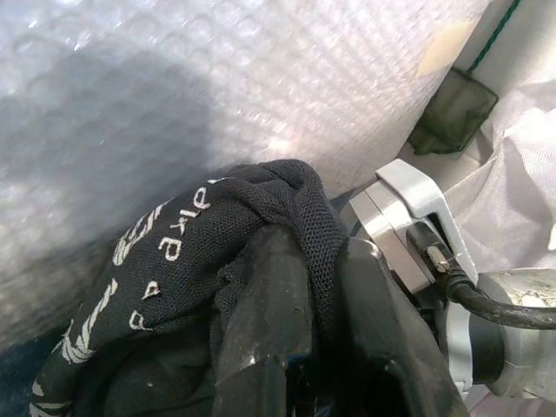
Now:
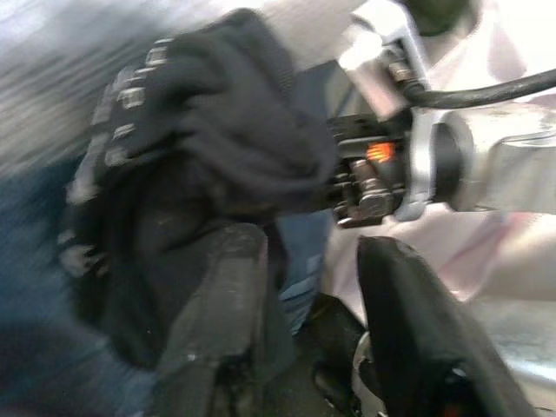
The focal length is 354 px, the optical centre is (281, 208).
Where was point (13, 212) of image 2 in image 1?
out of view
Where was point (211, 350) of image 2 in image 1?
on the gripper
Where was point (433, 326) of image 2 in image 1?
on the gripper
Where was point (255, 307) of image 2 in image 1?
on the gripper
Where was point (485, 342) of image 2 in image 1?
on the gripper
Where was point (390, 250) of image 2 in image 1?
on the gripper
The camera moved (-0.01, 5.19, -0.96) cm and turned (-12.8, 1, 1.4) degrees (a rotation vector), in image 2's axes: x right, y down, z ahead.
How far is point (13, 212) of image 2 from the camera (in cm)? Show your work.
In image 1: out of view, so can't triangulate
Depth by eye ≈ 18.3 cm
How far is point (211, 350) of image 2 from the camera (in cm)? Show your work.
In image 1: it moves with the camera, so can't triangulate
Depth by eye ≈ 5.7 cm
